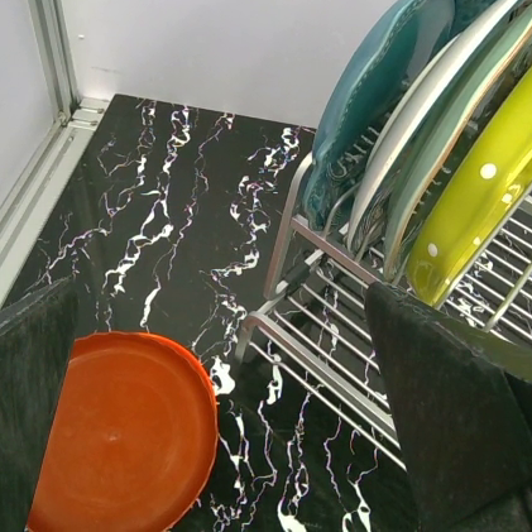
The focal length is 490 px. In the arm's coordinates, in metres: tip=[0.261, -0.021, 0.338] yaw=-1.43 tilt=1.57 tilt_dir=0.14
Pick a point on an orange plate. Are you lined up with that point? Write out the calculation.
Orange plate: at (130, 455)
Spot straight below the gripper: (194, 517)
Error right in the image ≈ -0.057 m
Error up in the image ≈ 0.042 m
Image right, in the arm's axes = (cos(yaw), sin(yaw)) = (cos(-1.43), sin(-1.43)) = (0.140, -0.990)
Image up, in the arm's axes = (-sin(yaw), cos(yaw)) = (0.990, 0.140)
Move = error right · image right + error up · image up = -0.057 · (0.140, -0.990) + 0.042 · (0.990, 0.140) = (0.034, 0.062) m
Target = tip + move = (0.261, -0.021) + (0.034, 0.062) = (0.295, 0.041) m
Length of the move = √(0.034² + 0.062²) = 0.071 m
Lined up (within 0.02 m)? 0.071 ≥ 0.02, so no
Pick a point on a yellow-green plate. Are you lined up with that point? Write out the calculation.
Yellow-green plate: at (528, 126)
Spot straight below the gripper: (194, 517)
Error right in the image ≈ 0.133 m
Error up in the image ≈ 0.095 m
Image right, in the arm's axes = (cos(yaw), sin(yaw)) = (cos(-1.43), sin(-1.43)) = (0.140, -0.990)
Image up, in the arm's axes = (-sin(yaw), cos(yaw)) = (0.990, 0.140)
Move = error right · image right + error up · image up = 0.133 · (0.140, -0.990) + 0.095 · (0.990, 0.140) = (0.113, -0.118) m
Target = tip + move = (0.261, -0.021) + (0.113, -0.118) = (0.374, -0.139) m
Length of the move = √(0.113² + (-0.118)²) = 0.163 m
Lined up (within 0.02 m)? 0.163 ≥ 0.02, so no
